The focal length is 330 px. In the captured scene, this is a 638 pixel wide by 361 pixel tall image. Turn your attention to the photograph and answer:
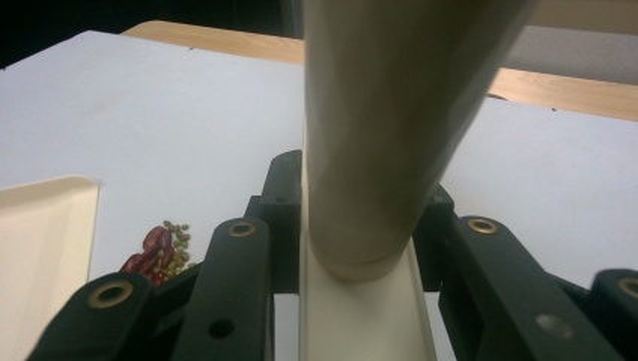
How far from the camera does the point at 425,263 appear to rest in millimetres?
86

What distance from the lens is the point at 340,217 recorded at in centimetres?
6.6

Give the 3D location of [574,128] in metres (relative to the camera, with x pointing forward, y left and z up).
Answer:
(0.259, -0.204, 0.041)

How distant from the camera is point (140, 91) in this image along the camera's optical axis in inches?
13.61

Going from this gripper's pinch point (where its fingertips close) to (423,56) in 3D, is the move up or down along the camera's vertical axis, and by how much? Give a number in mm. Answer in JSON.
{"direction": "up", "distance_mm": 22}

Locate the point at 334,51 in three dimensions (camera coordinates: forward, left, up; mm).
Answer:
(44, -2, 17)

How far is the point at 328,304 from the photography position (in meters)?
0.074

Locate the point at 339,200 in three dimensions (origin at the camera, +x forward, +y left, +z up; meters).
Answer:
(0.063, -0.004, -0.004)

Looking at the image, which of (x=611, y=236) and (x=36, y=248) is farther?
(x=36, y=248)

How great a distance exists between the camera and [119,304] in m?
0.055

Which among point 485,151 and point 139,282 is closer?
point 139,282

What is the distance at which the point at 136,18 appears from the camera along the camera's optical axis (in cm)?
106.2

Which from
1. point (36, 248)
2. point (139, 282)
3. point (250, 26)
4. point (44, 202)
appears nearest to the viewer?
point (139, 282)

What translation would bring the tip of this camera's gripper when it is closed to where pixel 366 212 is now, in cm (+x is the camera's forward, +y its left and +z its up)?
(-5.0, 0.0, 0.0)

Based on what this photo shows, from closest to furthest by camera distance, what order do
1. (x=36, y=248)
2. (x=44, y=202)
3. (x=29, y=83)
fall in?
(x=36, y=248)
(x=44, y=202)
(x=29, y=83)

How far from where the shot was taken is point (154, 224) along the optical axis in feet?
0.716

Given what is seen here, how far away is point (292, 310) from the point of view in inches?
6.85

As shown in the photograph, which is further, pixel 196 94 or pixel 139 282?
pixel 196 94

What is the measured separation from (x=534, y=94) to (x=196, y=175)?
0.332m

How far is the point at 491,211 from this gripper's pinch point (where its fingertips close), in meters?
0.140

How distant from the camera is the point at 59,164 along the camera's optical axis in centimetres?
26.9

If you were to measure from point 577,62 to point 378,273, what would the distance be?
205.0 cm

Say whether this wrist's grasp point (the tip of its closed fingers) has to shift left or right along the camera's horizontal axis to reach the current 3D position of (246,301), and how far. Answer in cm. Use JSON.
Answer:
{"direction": "left", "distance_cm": 2.1}

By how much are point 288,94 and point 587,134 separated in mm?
254

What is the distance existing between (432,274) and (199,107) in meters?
0.287

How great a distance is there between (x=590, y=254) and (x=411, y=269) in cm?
16.8

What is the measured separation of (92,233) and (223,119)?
0.455 ft
